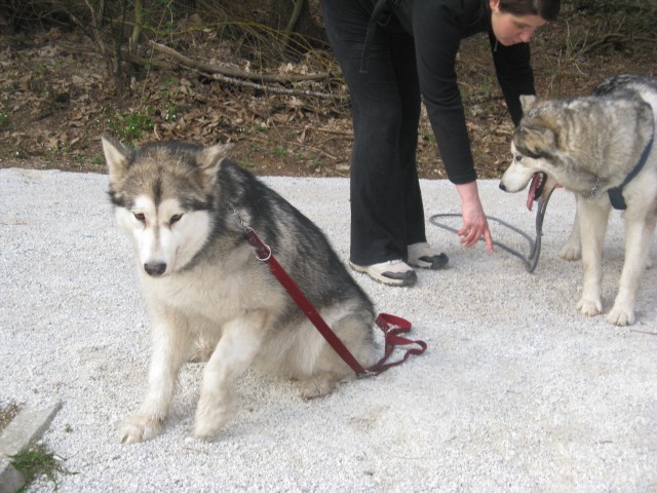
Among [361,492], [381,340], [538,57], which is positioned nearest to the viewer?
[361,492]

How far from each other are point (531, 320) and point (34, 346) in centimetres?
295

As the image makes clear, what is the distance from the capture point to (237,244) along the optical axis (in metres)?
3.02

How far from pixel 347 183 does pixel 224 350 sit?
4745 millimetres

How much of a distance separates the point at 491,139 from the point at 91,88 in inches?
223

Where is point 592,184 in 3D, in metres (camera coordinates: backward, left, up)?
(-4.49, -1.68, 0.40)

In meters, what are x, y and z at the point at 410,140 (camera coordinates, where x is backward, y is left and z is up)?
(-5.10, -0.59, 0.77)

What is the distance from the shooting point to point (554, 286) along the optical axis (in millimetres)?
5059

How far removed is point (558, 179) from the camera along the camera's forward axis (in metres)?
4.52

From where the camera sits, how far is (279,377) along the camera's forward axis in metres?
3.61

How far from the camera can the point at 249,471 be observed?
2.86 metres

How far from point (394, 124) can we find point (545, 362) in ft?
5.90

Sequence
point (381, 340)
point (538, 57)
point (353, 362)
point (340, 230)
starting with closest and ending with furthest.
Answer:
point (353, 362), point (381, 340), point (340, 230), point (538, 57)

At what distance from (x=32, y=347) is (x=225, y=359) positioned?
1.38m

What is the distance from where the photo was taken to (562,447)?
3082 millimetres

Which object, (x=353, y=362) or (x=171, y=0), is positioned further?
(x=171, y=0)

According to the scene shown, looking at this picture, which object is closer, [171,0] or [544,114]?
[544,114]

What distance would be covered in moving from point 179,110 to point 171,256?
719cm

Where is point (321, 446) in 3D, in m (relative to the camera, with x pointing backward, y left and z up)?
(-3.05, 0.03, -0.86)

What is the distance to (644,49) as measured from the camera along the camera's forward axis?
1267 cm

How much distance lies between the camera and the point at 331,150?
918cm

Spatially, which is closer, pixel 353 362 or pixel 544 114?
pixel 353 362

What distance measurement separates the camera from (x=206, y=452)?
9.72ft
